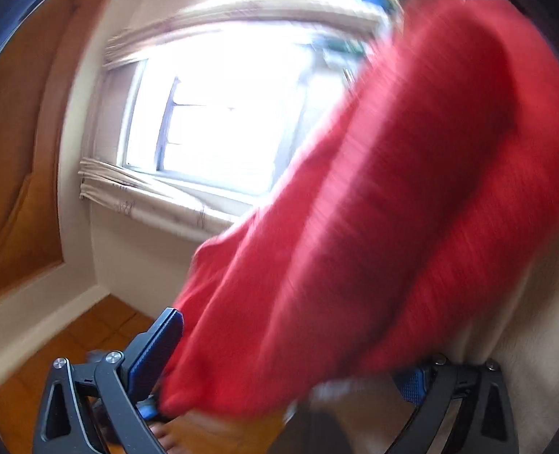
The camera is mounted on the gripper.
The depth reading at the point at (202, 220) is 1.16 metres.
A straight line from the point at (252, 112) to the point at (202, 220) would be 0.72 metres long.
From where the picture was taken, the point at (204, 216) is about 1.15 metres away.
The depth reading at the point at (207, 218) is 1.15 metres.
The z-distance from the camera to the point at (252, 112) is 1.26 metres.
